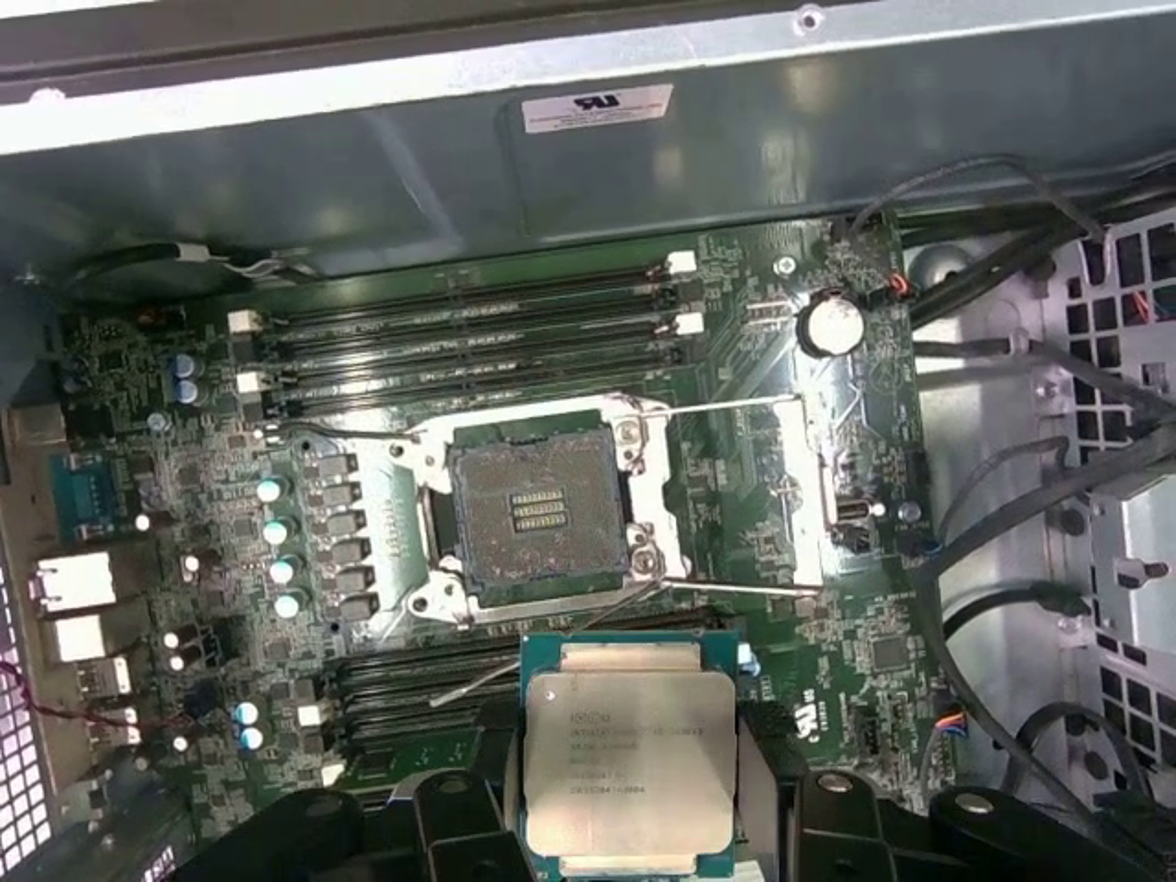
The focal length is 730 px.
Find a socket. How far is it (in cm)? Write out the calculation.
Pixel: (541, 517)
Opposite edges: (424, 523), (663, 494)
Size in pixels = sqrt((663 - 424)^2 + (523 - 494)^2) = 241 px
Real size: about 8.6 cm
Distance = focal length * real size / size in pixels = 730 * 8.6 / 241 = 26.0 cm
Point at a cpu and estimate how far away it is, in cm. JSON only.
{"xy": [631, 754], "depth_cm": 14.3}
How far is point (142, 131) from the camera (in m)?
0.108
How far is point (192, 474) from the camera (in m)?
0.260
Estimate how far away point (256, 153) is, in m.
0.148
